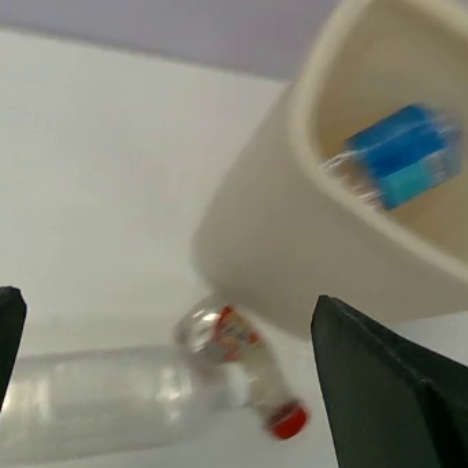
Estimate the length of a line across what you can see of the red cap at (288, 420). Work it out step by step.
True size ≈ 3.7 cm
Edge pixels: (274, 435), (303, 406)
Size in the image = √((303 - 274)² + (435 - 406)²) = 41 px
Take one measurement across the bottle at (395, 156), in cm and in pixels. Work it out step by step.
True size ≈ 6.7 cm
Edge pixels: (377, 122), (417, 195)
Size in the image = √((417 - 377)² + (195 - 122)²) = 83 px
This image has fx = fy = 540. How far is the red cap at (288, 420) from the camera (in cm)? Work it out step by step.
Depth = focal length × true size / size in the image = 540 × 3.7 / 41 = 48.7 cm
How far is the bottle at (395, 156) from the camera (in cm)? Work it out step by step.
Depth = focal length × true size / size in the image = 540 × 6.7 / 83 = 43.6 cm
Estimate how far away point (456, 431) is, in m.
0.071
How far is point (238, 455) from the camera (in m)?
0.502
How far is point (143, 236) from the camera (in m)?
0.543
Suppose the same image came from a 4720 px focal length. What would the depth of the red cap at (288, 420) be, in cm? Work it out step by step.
Depth = focal length × true size / size in the image = 4720 × 3.7 / 41 = 426.0 cm
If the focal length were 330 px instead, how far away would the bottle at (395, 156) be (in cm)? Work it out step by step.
Depth = focal length × true size / size in the image = 330 × 6.7 / 83 = 26.6 cm
